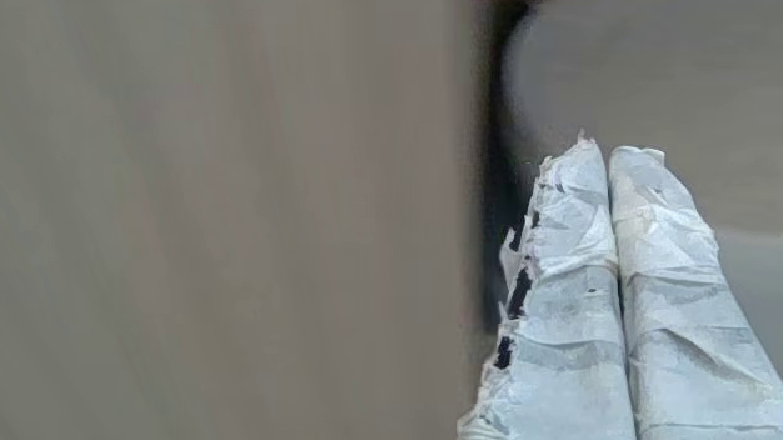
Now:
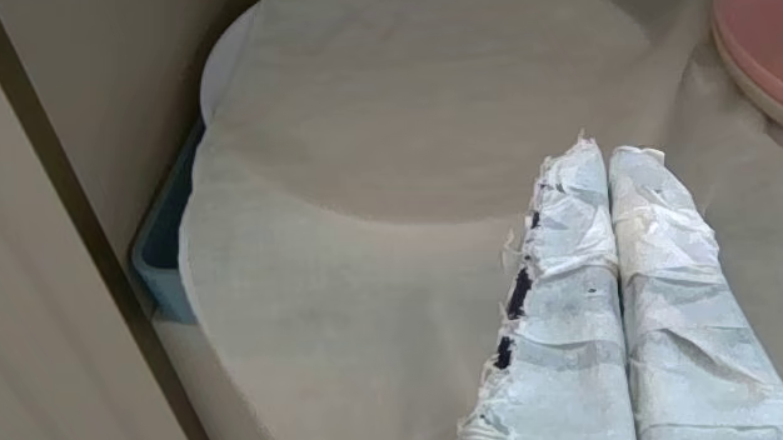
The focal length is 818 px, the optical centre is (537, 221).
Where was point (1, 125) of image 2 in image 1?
[451, 140]
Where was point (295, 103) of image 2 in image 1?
[611, 113]
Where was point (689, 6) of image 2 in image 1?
out of view
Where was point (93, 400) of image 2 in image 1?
[405, 407]
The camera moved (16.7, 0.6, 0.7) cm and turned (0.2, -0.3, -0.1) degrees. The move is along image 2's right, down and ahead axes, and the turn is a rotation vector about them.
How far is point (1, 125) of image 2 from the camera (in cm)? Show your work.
In image 1: (451, 140)
Lens distortion: small
Corrected for the turn = (451, 140) rotated by (-0.2, 0.3, 0.1) degrees = (455, 143)
Disparity in x = 455 - 1 = 454 px
Pixels from centre = 455 - 537 = -82 px
Depth = (focal length * move right - pixels from centre * move ahead) / disparity = (818 * 16.7 - (-82) * 0.7) / 454 = (13660.6 - (-57.4)) / 454 = 13718 / 454 = 30.2 cm
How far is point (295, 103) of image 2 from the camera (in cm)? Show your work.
In image 1: (611, 113)
Lens distortion: small
Corrected for the turn = (611, 113) rotated by (-0.2, 0.3, 0.1) degrees = (615, 116)
Disparity in x = 615 - 295 = 320 px
Pixels from centre = 615 - 537 = 78 px
Depth = (focal length * move right - pixels from centre * move ahead) / disparity = (818 * 16.7 - 78 * 0.7) / 320 = (13660.6 - 54.6) / 320 = 13606 / 320 = 42.5 cm
